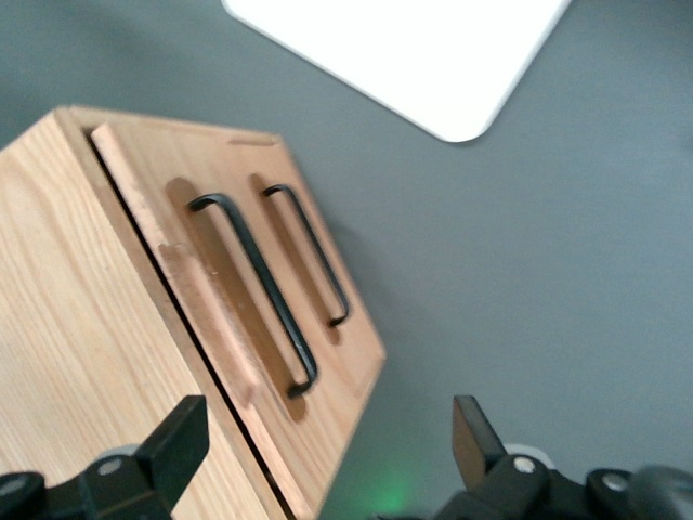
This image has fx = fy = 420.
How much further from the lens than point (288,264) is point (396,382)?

18.7 cm.

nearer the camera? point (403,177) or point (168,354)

Point (168,354).

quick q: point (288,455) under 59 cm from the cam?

Yes.

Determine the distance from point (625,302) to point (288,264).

40.8 cm.

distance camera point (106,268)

26.9 cm.

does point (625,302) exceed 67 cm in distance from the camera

No.

